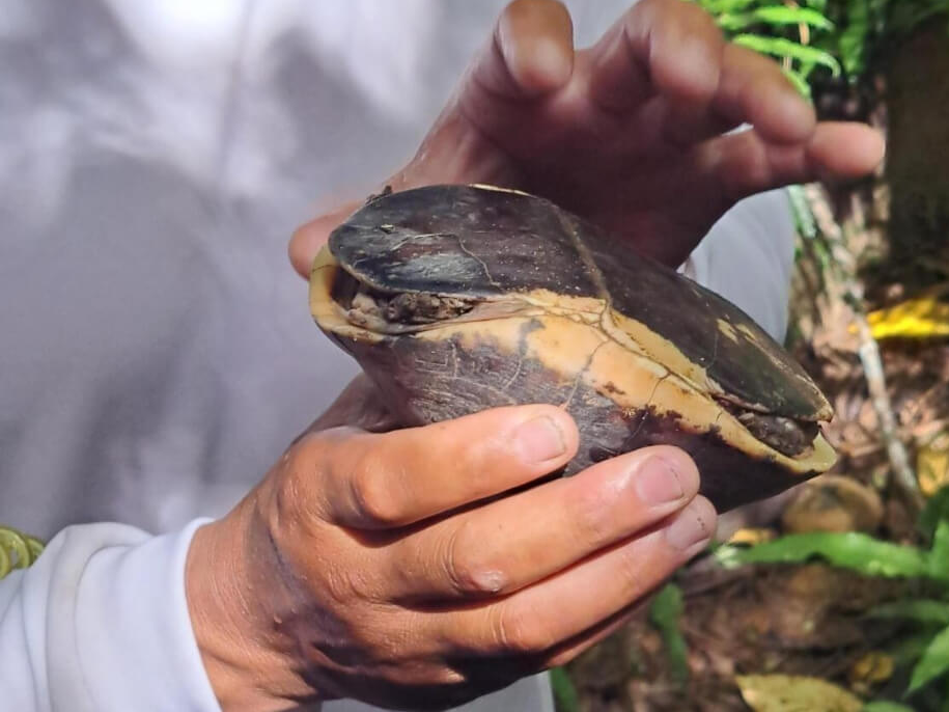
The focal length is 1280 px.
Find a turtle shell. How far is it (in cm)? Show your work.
Location: (561, 334)
Opposite edges: (327, 245), (833, 454)
Size in pixels = √((833 - 327)² + (454 - 245)²) = 547 px
Real size ≈ 15.2 cm
Depth = focal length × real size / size in pixels = 1280 × 15.2 / 547 = 35.6 cm
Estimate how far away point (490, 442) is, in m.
0.316
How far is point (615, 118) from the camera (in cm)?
42.2
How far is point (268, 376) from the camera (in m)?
0.476
